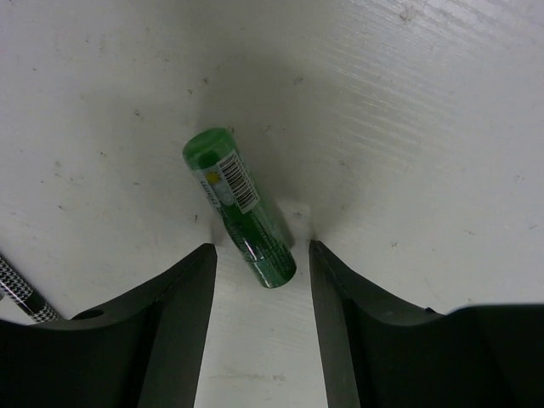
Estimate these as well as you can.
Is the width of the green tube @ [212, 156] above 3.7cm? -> No
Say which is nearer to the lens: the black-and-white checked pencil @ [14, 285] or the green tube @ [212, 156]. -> Going with the green tube.
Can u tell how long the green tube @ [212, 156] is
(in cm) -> I make the green tube @ [212, 156] about 6.9cm.
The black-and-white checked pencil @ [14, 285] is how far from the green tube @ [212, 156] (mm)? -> Somewhere around 145mm.
